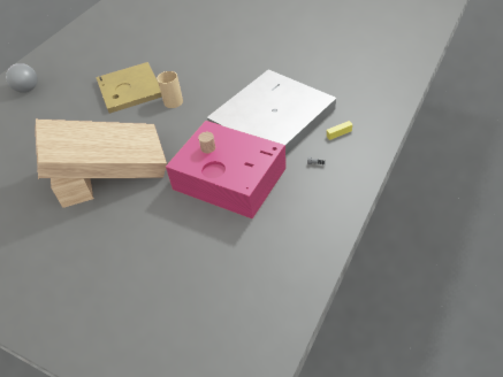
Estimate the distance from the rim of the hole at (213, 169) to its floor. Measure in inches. Around 0.3 inches
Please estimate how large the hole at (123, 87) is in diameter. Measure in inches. Around 1.4 inches
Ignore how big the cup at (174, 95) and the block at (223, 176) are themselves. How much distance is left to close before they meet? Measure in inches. Around 6.2 inches
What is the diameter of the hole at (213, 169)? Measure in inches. Around 1.7 inches
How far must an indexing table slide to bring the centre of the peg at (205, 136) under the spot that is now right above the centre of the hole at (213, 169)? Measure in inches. Around 2.4 inches
